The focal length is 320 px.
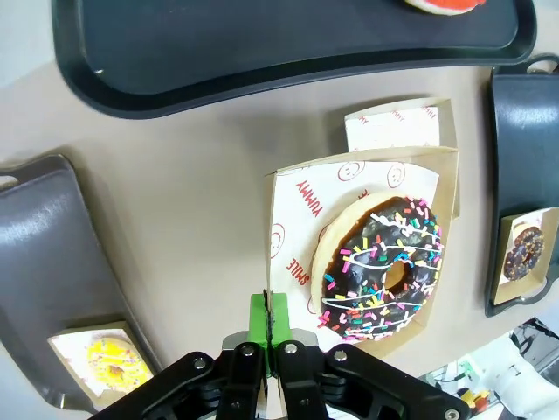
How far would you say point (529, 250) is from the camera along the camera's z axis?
1.201 feet

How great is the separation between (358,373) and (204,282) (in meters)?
0.293

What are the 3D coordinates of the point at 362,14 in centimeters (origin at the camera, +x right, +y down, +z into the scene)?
(8.9, -21.1, 28.1)

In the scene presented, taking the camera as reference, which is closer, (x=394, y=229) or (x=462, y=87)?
(x=394, y=229)

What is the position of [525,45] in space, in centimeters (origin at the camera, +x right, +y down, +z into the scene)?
(34.3, -23.3, 29.5)

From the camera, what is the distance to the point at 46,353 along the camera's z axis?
367 millimetres

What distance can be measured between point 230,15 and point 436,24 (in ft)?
0.768

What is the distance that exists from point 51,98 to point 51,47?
59 mm

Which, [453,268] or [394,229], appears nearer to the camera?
[394,229]

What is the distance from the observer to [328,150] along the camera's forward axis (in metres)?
0.327

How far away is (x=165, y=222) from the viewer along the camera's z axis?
0.330 meters

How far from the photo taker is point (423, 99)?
0.302 meters

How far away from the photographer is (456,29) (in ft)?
0.963

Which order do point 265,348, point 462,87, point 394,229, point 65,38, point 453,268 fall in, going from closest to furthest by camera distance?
point 265,348 → point 394,229 → point 65,38 → point 462,87 → point 453,268

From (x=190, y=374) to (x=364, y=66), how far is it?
0.309 meters

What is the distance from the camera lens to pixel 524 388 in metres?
0.482

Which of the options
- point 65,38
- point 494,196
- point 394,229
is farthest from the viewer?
point 494,196

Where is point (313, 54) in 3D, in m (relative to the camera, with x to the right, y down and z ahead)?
(0.035, -0.160, 0.291)

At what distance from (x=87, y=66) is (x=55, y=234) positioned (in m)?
0.198

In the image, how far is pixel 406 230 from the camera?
0.150 metres

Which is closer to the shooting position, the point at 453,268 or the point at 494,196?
the point at 494,196

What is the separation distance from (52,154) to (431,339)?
0.588m

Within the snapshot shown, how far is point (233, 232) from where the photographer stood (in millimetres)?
343
